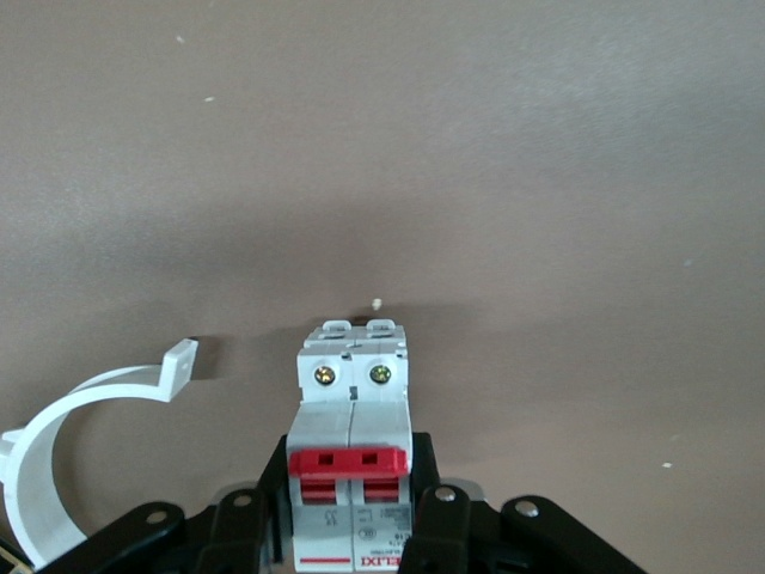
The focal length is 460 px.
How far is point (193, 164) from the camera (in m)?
0.186
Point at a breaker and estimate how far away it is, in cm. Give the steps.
Location: (354, 468)
Endpoints: (287, 445), (411, 445)
Apparent span = 411 - 287 = 124 px
Real span: about 3.6 cm
Distance = focal length * real span / apparent span = 460 * 3.6 / 124 = 13.4 cm
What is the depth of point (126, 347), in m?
0.205
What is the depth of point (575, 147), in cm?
18.3
